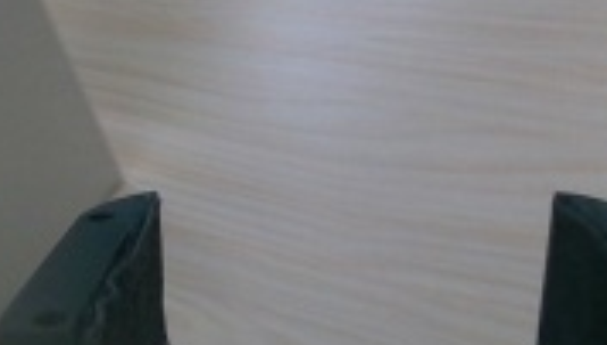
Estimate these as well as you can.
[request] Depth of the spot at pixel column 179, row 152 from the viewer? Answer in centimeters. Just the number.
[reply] 32.3
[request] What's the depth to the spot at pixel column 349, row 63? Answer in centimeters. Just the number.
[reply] 34.8
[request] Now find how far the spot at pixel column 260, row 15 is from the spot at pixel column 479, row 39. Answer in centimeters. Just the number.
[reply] 11.6
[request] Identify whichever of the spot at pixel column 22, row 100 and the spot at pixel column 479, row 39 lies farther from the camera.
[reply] spot at pixel column 479, row 39
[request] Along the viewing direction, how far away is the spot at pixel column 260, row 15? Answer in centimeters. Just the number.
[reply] 39.3
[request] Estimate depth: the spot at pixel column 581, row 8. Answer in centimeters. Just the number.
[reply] 34.9
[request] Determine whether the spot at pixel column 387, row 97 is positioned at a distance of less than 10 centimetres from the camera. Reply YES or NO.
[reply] NO.
